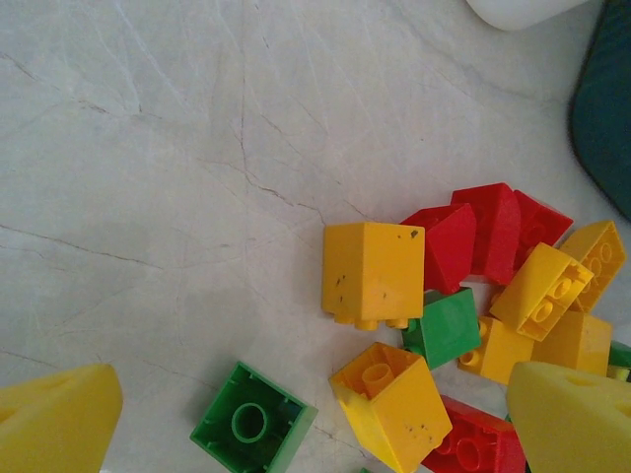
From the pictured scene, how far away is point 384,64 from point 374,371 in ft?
0.49

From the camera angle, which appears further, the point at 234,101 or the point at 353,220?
the point at 353,220

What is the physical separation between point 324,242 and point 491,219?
3.29 inches

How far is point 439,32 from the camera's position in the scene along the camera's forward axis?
215 mm

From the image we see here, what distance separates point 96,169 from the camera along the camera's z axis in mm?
135

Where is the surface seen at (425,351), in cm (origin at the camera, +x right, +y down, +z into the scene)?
(5.5, 5.4, 18.3)

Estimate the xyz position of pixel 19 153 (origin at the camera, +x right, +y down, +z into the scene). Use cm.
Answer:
(-9.5, -2.8, 12.5)

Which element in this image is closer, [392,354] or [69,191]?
[69,191]

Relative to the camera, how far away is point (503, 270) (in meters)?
0.19

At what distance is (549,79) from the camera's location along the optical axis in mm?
263

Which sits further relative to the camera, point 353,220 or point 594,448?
point 353,220

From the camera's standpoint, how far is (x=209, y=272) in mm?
153

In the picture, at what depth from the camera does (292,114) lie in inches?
6.75

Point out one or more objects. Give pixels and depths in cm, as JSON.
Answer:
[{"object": "yellow brick", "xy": [393, 404], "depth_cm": 15.3}, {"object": "upturned green brick", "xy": [251, 425], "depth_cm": 14.6}]

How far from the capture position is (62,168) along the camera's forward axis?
5.14 inches

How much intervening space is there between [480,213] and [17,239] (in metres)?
0.20

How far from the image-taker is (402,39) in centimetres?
20.3

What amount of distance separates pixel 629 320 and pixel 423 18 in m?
0.28
